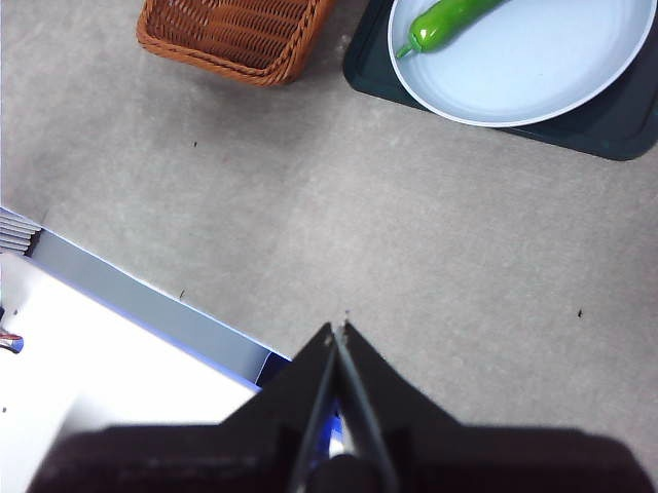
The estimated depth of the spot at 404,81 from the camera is 0.394 m.
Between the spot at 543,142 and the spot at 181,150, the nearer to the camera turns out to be the spot at 543,142.
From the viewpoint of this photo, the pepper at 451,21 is 0.387 m away.
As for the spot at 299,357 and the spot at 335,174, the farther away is the spot at 335,174.
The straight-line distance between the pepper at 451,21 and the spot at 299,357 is 0.367 m.
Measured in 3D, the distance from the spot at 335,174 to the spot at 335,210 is 0.035 m.
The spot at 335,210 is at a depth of 0.420 m.
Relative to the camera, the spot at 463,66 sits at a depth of 0.400 m.
